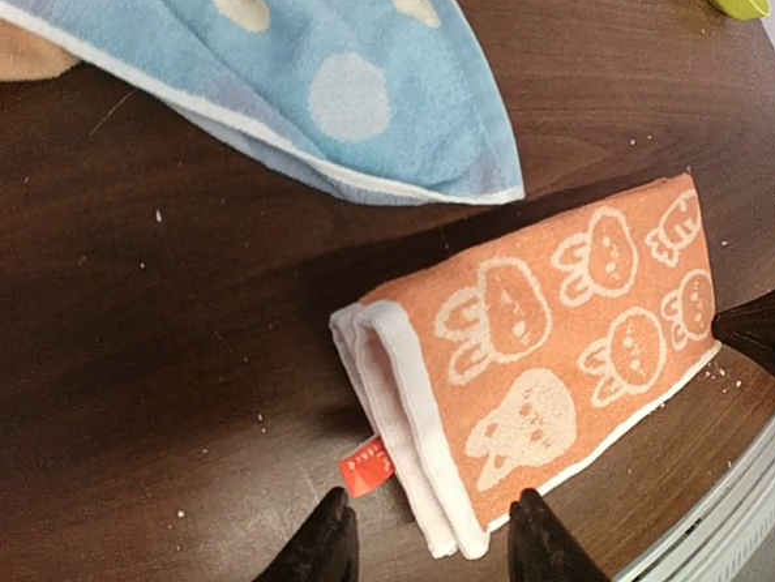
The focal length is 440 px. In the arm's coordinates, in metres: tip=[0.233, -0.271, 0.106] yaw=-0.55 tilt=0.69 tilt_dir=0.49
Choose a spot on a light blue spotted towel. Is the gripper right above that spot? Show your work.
Light blue spotted towel: at (341, 69)
Spot straight below the gripper: (357, 442)
Error right in the image ~ -0.016 m
Error up in the image ~ 0.157 m
Image right, in the arm's axes = (cos(yaw), sin(yaw)) = (cos(-0.55), sin(-0.55)) = (0.853, -0.523)
Image up, in the arm's axes = (-sin(yaw), cos(yaw)) = (0.523, 0.853)
Move = error right * image right + error up * image up = -0.016 * (0.853, -0.523) + 0.157 * (0.523, 0.853) = (0.068, 0.142) m
Target = tip + move = (0.233, -0.271) + (0.068, 0.142) = (0.301, -0.129) m
Distance to move = sqrt(0.068**2 + 0.142**2) = 0.157 m
Lined up (within 0.02 m)? 0.157 >= 0.02, so no
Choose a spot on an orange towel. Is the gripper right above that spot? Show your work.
Orange towel: at (502, 363)
Spot straight below the gripper: (357, 442)
Error right in the image ~ 0.060 m
Error up in the image ~ 0.032 m
Image right, in the arm's axes = (cos(yaw), sin(yaw)) = (cos(-0.55), sin(-0.55)) = (0.853, -0.523)
Image up, in the arm's axes = (-sin(yaw), cos(yaw)) = (0.523, 0.853)
Move = error right * image right + error up * image up = 0.060 * (0.853, -0.523) + 0.032 * (0.523, 0.853) = (0.068, -0.004) m
Target = tip + move = (0.233, -0.271) + (0.068, -0.004) = (0.301, -0.275) m
Distance to move = sqrt(0.068**2 + (-0.004)**2) = 0.068 m
Lined up (within 0.02 m)? 0.068 >= 0.02, so no
